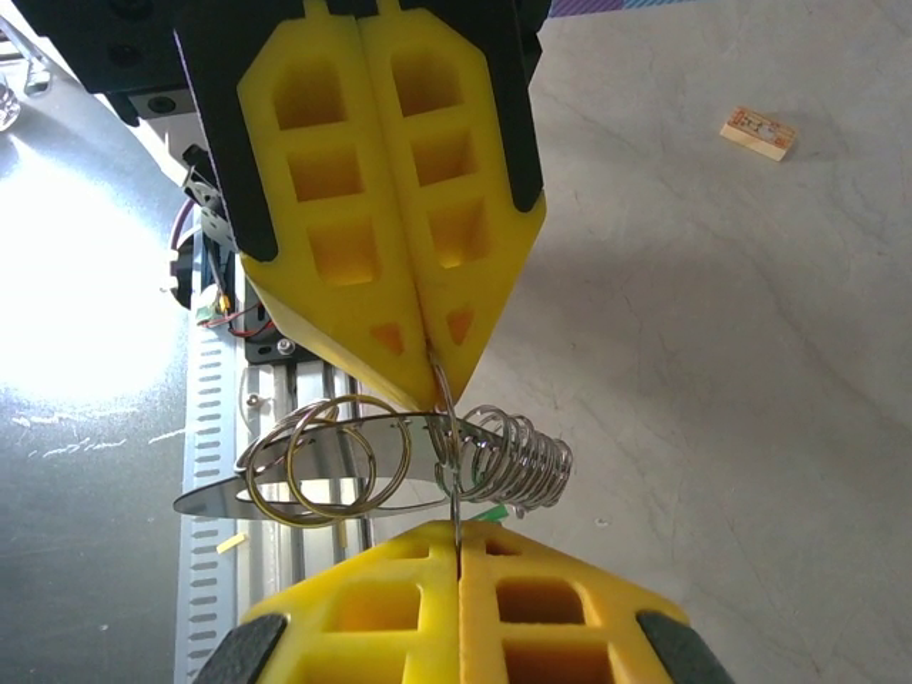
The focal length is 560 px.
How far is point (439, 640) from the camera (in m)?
0.059
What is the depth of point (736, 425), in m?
0.424
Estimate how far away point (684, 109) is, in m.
0.546
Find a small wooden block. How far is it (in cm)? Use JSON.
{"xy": [748, 128], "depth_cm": 51.7}
